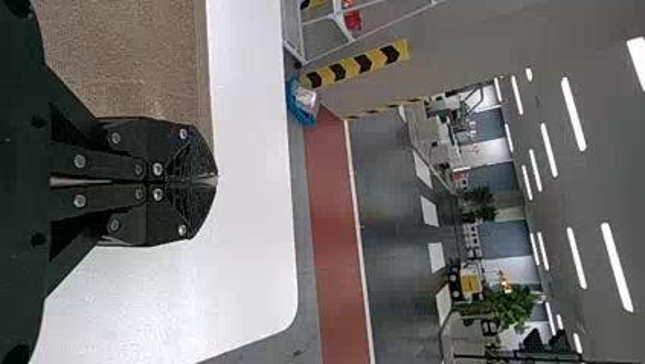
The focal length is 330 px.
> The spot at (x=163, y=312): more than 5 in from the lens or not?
yes
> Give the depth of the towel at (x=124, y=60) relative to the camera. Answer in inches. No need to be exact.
I'd say 11 in.
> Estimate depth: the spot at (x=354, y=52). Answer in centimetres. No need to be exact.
Looks like 224 cm.
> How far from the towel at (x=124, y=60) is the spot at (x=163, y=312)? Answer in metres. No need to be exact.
roughly 0.21 m
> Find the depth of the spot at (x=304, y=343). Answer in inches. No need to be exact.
Somewhere near 75 in.
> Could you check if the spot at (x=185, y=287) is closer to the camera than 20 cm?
no
